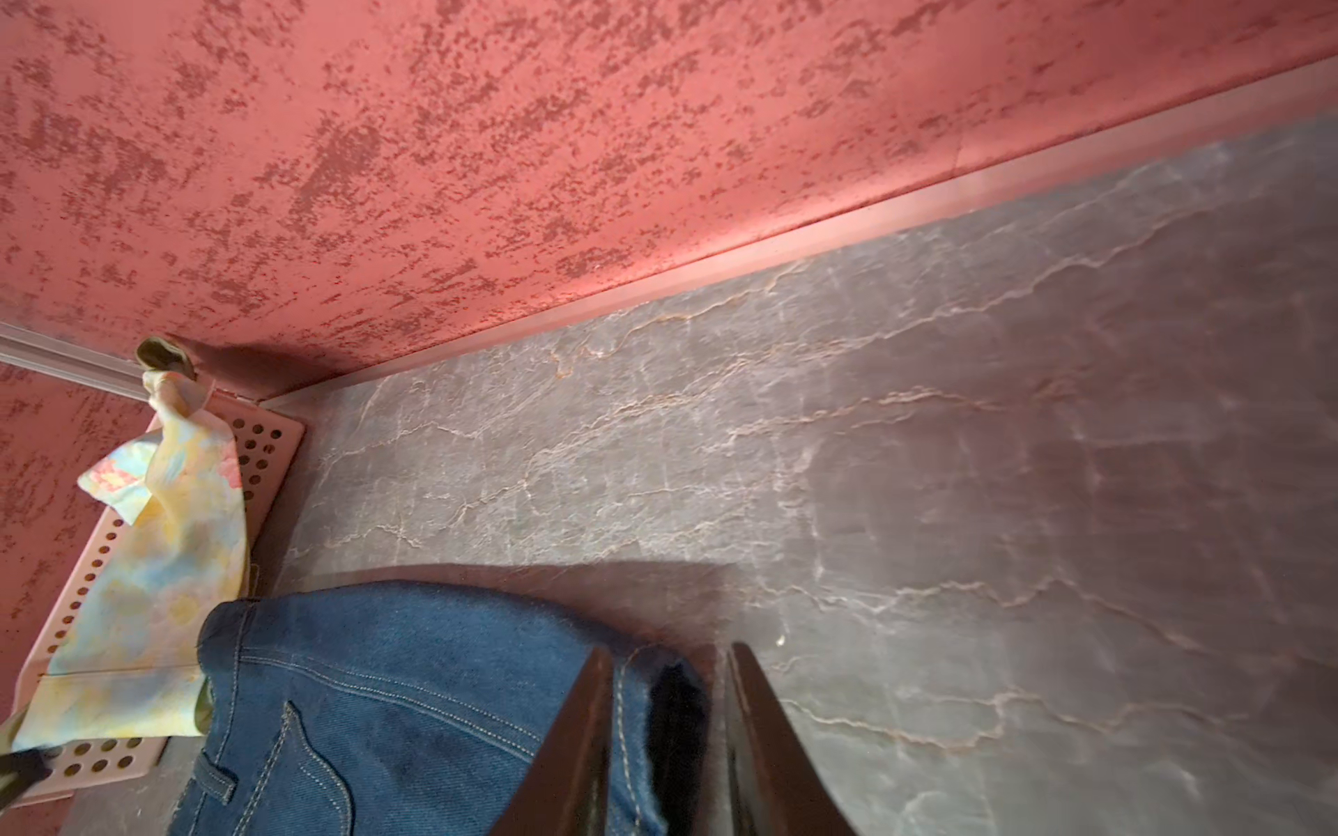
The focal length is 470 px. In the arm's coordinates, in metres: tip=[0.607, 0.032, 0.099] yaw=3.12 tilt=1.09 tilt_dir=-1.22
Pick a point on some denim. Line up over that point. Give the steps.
Denim: at (387, 692)
Going straight down, the gripper lands at: (795, 676)
Offset right in the image ≈ -0.227 m
Offset up in the image ≈ -0.005 m
Image right, in the arm's axes = (cos(yaw), sin(yaw)) = (cos(3.12), sin(3.12)) = (-1.000, 0.022)
Image up, in the arm's axes = (-sin(yaw), cos(yaw)) = (-0.022, -1.000)
Move = offset right × image right + offset up × image up = -0.227 × (-1.000, 0.022) + (-0.005) × (-0.022, -1.000) = (0.227, 0.000) m
Goal = tip + move = (0.607, 0.032) + (0.227, 0.000) = (0.834, 0.032) m
Length of the move = √(0.227² + 0.000²) = 0.227 m
Lined up already (within 0.02 m)? 0.227 ≥ 0.02, so no
